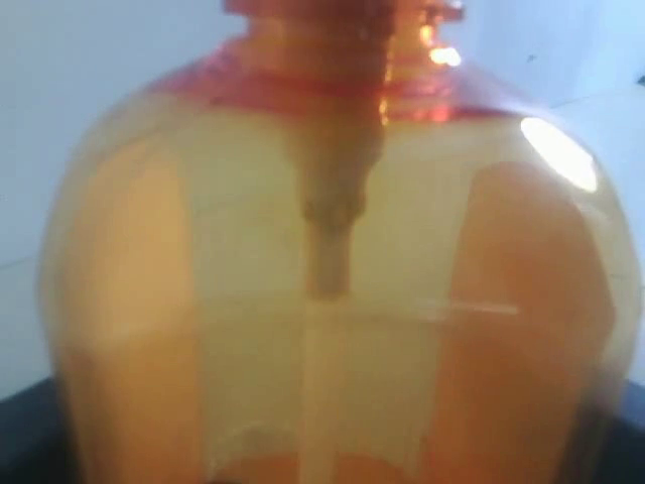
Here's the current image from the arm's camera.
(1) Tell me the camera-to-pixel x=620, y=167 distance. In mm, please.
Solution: 793
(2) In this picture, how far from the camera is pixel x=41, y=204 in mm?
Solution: 459
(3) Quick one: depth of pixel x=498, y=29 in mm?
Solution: 819
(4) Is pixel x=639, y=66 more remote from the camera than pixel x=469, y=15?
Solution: Yes.
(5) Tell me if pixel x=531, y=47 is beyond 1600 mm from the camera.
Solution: No.
